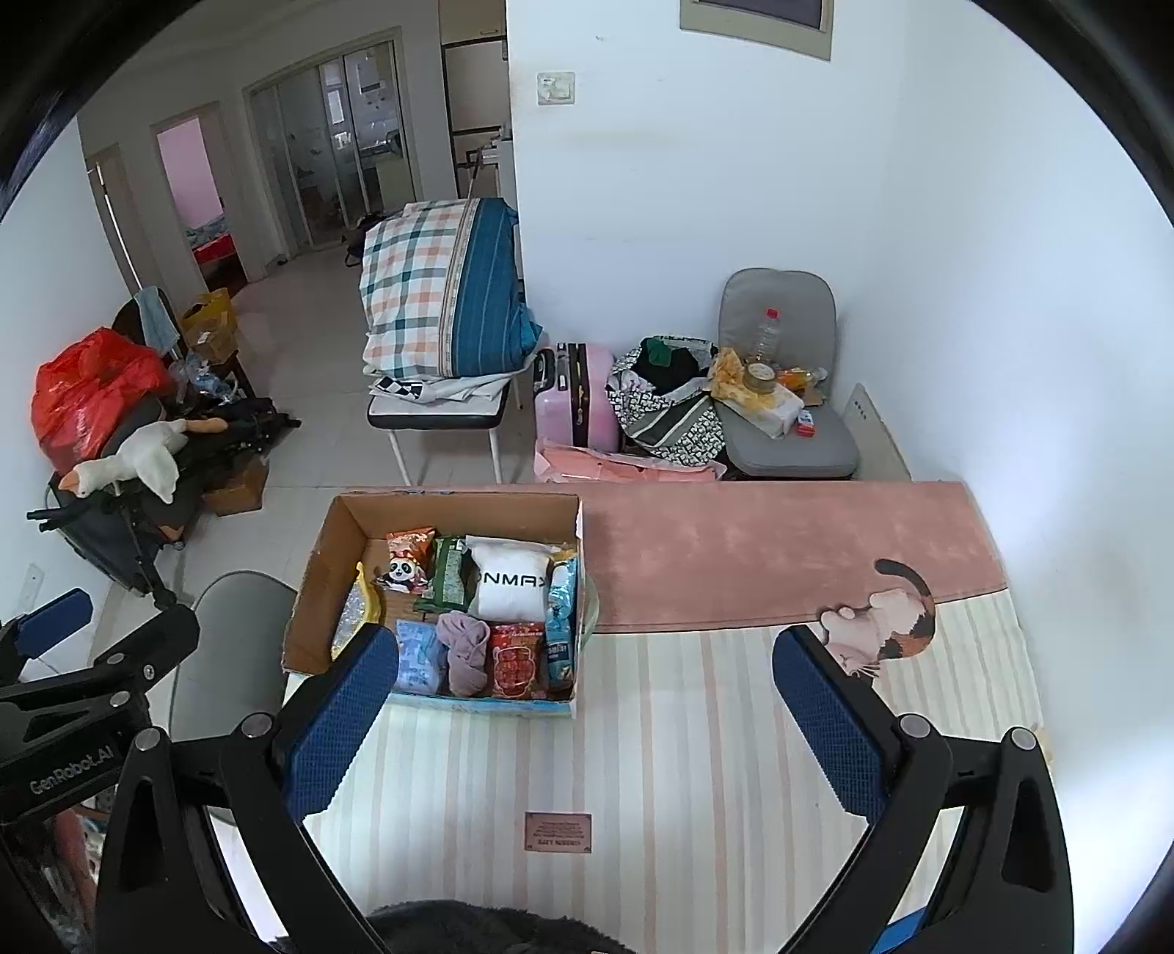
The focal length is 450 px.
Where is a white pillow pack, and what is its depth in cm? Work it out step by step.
Position in the image: (511, 580)
Edge pixels: (504, 622), (512, 540)
Apparent size = √((512 − 504)² + (622 − 540)²) = 82 px
Actual size ≈ 10.5 cm
Depth = focal length × actual size ÷ apparent size = 450 × 10.5 ÷ 82 = 57.6 cm
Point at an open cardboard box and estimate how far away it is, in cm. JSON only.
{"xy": [316, 580], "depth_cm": 50.1}
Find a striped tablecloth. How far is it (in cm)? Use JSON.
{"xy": [661, 756], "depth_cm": 46.1}
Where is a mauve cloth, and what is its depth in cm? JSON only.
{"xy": [464, 650], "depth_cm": 49.0}
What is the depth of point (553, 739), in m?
0.478
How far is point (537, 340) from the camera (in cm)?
127.5
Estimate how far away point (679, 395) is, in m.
1.265
